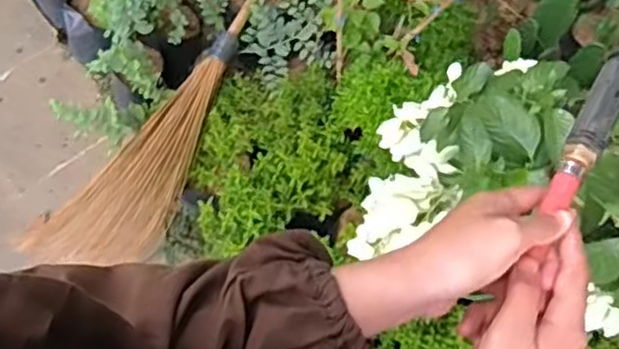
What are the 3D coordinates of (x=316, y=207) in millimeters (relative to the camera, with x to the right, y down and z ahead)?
(14, 70, 1424)

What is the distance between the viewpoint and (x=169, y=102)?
54.88 inches

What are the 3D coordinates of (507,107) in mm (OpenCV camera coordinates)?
(265, -91, 932)

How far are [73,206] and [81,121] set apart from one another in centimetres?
17.8

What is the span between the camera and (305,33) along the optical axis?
1451mm

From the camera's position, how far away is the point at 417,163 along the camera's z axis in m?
1.093

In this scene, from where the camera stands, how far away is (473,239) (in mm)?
409

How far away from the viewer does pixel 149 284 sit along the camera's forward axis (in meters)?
0.404

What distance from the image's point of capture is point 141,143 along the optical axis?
134.5 cm

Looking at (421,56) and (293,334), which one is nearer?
(293,334)

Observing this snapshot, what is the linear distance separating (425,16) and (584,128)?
2.567 feet

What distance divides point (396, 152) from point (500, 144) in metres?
0.239

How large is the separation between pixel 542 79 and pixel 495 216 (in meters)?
0.557

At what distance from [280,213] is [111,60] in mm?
463

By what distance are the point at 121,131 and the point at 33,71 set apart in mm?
513

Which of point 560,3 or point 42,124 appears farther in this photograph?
point 42,124

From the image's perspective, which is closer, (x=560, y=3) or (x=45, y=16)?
(x=560, y=3)

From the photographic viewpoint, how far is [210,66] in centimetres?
145.7

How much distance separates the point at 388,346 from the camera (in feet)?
4.452

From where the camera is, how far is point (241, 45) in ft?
5.027

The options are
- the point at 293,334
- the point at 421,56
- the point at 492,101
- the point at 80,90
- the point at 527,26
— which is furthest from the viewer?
the point at 80,90

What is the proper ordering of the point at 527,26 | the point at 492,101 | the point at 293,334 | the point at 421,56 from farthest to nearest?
the point at 527,26, the point at 421,56, the point at 492,101, the point at 293,334

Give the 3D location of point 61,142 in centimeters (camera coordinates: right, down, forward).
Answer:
(-61.9, -7.7, 162.2)
